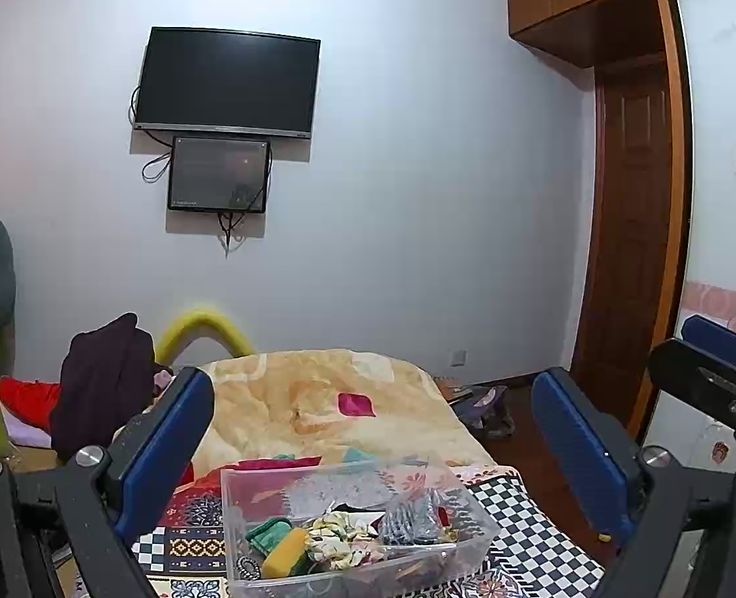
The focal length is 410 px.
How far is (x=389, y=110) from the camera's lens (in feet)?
5.568

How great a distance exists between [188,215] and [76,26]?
1049 millimetres

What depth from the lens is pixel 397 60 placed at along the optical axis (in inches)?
64.95

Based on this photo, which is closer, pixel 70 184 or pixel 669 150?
pixel 70 184

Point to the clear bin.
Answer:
(354, 531)

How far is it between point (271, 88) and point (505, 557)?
5.378ft

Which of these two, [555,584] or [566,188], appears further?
[566,188]

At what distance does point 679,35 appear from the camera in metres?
0.940

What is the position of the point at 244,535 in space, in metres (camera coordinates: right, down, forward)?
(-0.140, 0.273, 0.392)

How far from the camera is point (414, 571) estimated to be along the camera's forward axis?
0.318m

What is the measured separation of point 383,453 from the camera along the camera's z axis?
0.761 m

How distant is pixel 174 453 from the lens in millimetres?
98

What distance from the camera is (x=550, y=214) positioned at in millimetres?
2178

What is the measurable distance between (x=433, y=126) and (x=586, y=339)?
162.7 cm

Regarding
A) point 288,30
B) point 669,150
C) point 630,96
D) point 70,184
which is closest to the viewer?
point 70,184

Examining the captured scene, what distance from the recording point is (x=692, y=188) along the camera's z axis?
1.069 meters

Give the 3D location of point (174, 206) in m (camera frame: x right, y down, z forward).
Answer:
(-0.749, -0.343, 1.406)

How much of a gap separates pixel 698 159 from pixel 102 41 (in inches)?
94.35
